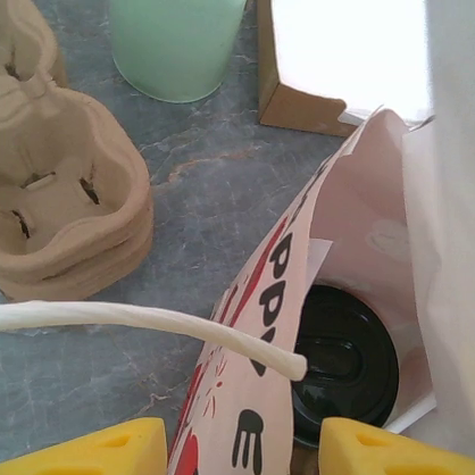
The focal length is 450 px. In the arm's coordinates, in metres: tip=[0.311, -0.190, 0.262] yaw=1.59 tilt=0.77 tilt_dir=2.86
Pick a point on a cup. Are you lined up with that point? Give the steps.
Cup: at (172, 44)
Spot straight below the gripper: (151, 410)
Gap right in the picture ≈ -0.003 m
Gap up in the picture ≈ 0.262 m
Picture right, in the arm's axes = (cos(yaw), sin(yaw)) = (cos(1.59), sin(1.59)) = (-0.019, 1.000)
Picture up, in the arm's axes = (-sin(yaw), cos(yaw)) = (-1.000, -0.019)
Move = gap right · picture right + gap up · picture up = -0.003 · (-0.019, 1.000) + 0.262 · (-1.000, -0.019) = (-0.262, -0.008) m
New position = tip + move = (0.311, -0.190) + (-0.262, -0.008) = (0.049, -0.198) m
Distance to move = √((-0.262)² + (-0.008)²) = 0.262 m
Lined up (within 0.02 m)? 0.262 ≥ 0.02, so no
